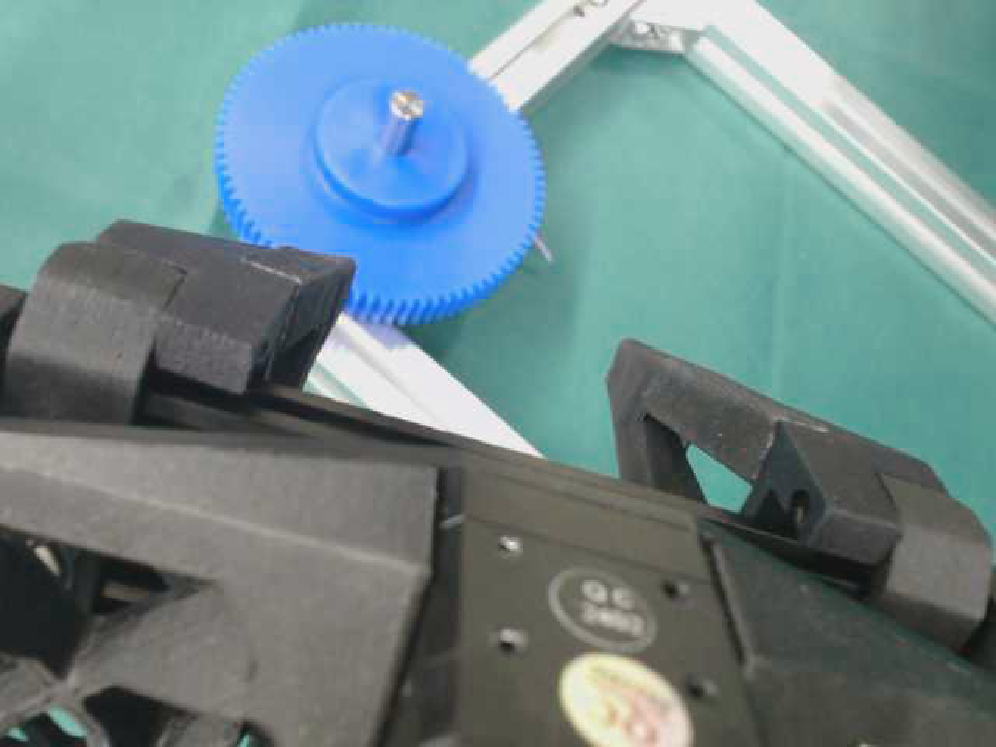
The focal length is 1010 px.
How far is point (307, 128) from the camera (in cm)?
34.7
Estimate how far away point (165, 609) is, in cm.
9.7
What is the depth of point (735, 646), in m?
0.09
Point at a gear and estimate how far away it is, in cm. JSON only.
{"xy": [380, 171], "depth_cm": 33.9}
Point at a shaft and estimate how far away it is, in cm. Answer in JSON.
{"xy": [400, 119], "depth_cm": 32.9}
